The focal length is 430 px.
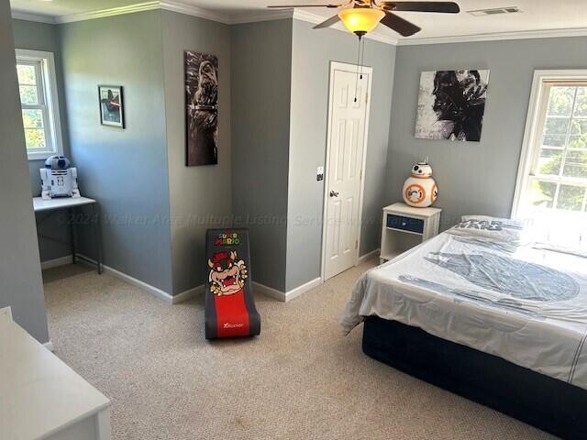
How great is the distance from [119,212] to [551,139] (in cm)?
423

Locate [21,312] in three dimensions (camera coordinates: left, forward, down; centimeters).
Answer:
(181, 283, 61)

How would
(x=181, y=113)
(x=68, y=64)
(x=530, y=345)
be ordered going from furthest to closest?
(x=68, y=64)
(x=181, y=113)
(x=530, y=345)

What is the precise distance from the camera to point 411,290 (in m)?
2.82

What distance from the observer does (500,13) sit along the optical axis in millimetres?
3199

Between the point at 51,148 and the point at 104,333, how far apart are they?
225 centimetres

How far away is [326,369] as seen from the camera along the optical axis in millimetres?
2951

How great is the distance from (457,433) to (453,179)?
2.89 metres

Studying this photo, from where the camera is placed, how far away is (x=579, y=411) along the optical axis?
7.51 feet

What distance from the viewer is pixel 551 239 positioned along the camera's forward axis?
3.95m

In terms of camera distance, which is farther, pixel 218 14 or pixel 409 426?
pixel 218 14

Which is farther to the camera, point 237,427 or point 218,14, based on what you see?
point 218,14

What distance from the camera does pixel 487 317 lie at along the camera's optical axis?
2.52 meters

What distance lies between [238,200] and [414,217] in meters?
1.86

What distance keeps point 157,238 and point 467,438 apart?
2.83 meters

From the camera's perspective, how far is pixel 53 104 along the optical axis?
4.36 metres

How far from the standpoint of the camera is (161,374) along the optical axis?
2.85 metres

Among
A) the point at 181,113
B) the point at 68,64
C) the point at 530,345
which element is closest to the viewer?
the point at 530,345

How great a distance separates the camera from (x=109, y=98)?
3877mm

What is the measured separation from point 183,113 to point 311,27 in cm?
128

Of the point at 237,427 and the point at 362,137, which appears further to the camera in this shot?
the point at 362,137

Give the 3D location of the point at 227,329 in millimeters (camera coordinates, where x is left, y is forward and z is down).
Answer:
(492, 3203, 823)

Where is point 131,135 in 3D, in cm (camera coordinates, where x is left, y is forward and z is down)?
(144, 379, -75)
